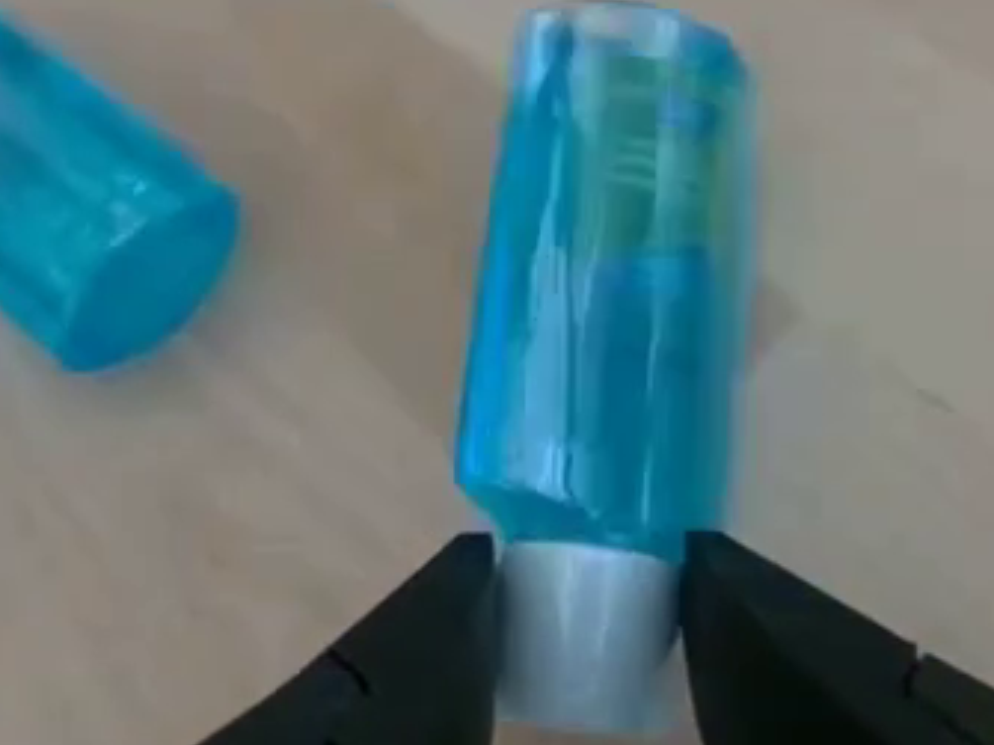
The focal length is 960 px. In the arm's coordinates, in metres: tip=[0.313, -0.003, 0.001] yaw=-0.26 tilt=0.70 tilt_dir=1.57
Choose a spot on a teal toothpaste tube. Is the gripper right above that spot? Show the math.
Teal toothpaste tube: pixel (606, 286)
Where the gripper would land: (584, 568)
Error right in the picture: about 0.005 m
Error up in the picture: about 0.030 m
Picture right, in the arm's axes = (cos(yaw), sin(yaw)) = (cos(-0.26), sin(-0.26)) = (0.966, -0.257)
Picture up, in the arm's axes = (-sin(yaw), cos(yaw)) = (0.257, 0.966)
Move = error right * picture right + error up * picture up = 0.005 * (0.966, -0.257) + 0.030 * (0.257, 0.966) = (0.013, 0.028) m
New position = tip + move = (0.313, -0.003) + (0.013, 0.028) = (0.326, 0.025) m
Length of the move = sqrt(0.013^2 + 0.028^2) = 0.031 m
Lined up (within 0.02 m)? 0.031 >= 0.02, so no
